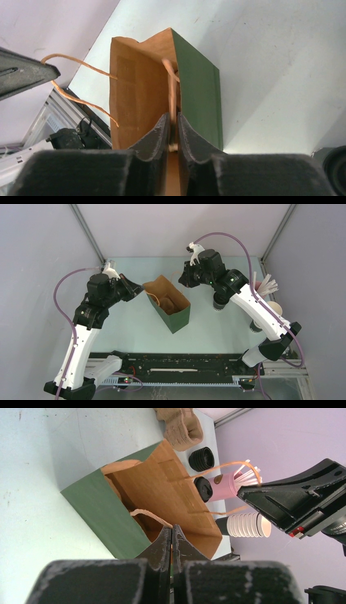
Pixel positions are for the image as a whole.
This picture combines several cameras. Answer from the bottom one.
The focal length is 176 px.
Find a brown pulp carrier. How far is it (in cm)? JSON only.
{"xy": [179, 424], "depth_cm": 56.0}
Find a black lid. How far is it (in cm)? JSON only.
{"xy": [204, 489], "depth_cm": 57.5}
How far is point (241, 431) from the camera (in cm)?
89.2
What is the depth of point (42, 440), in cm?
38.3
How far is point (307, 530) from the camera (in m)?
0.226
